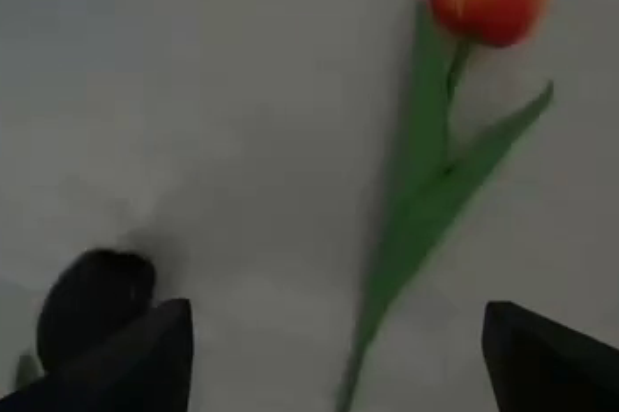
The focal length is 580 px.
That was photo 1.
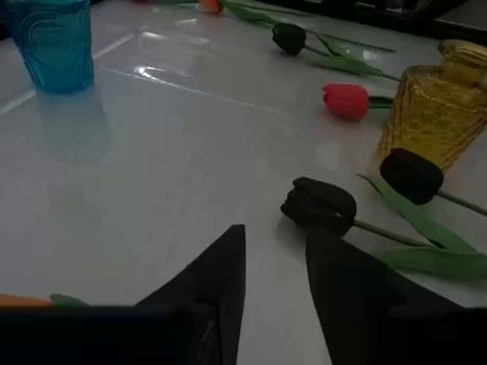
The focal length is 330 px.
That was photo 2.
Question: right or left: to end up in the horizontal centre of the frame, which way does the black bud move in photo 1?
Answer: Right.

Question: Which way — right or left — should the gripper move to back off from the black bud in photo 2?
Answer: Left.

